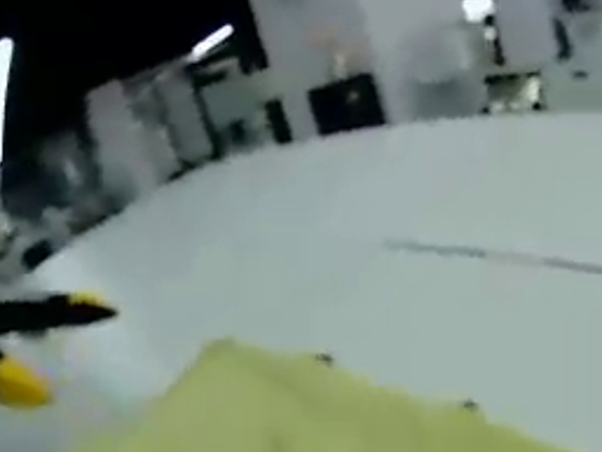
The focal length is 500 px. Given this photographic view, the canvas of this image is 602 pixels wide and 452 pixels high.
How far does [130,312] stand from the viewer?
61.8 cm

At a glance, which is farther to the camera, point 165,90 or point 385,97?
point 165,90

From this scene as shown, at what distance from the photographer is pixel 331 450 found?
0.786 feet

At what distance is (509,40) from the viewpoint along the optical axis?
2211 millimetres

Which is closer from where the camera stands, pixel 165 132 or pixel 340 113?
pixel 340 113

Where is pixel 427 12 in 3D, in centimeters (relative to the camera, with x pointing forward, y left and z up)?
(291.1, -70.4, 141.0)

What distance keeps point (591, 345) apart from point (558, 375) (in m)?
0.03

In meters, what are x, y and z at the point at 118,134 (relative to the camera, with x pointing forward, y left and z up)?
(5.600, 2.210, 1.177)

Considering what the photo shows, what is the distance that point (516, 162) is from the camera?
0.63 meters

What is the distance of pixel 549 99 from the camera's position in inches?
83.36

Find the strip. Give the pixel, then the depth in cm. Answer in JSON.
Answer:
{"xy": [530, 261], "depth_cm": 36.2}

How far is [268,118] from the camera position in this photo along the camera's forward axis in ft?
11.95

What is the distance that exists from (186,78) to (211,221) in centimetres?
554.5

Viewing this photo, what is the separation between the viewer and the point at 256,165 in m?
1.42

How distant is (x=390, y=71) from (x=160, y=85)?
3926mm

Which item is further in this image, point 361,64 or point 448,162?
point 361,64

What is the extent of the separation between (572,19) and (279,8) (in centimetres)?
179.7

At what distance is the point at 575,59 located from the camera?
6.431 ft
